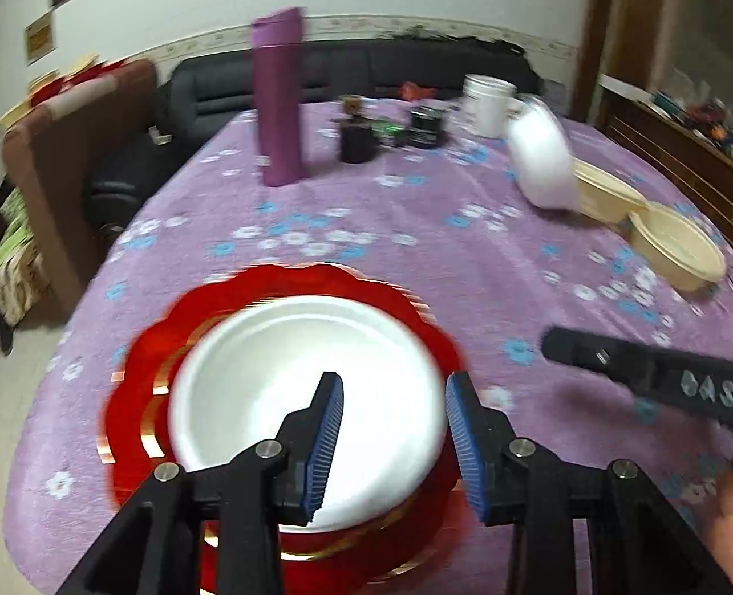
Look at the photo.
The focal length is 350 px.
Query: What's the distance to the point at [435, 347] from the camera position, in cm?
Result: 19.1
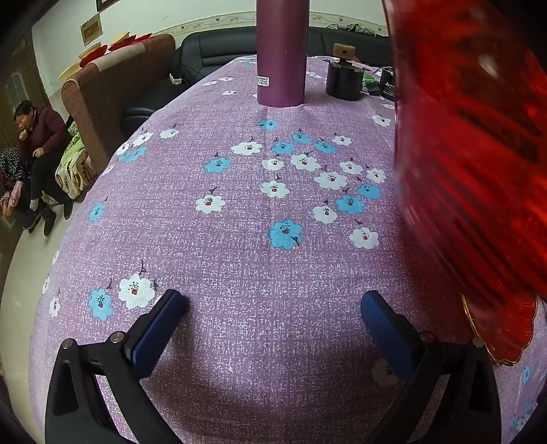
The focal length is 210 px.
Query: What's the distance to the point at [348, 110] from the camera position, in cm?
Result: 23.8
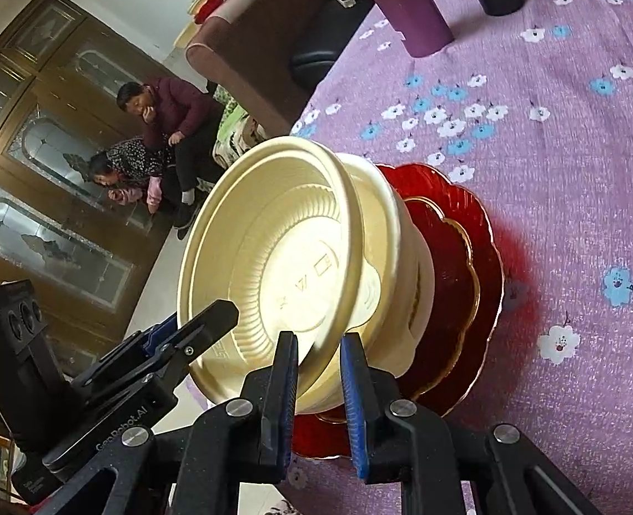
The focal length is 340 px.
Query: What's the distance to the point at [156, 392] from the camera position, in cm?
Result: 13.4
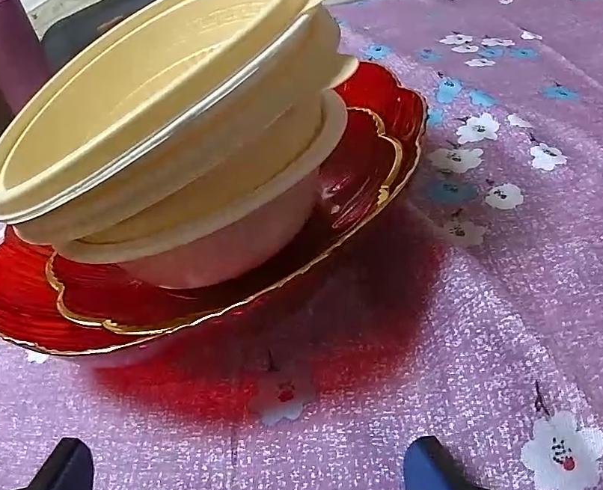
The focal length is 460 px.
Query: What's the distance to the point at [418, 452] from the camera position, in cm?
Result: 9.8
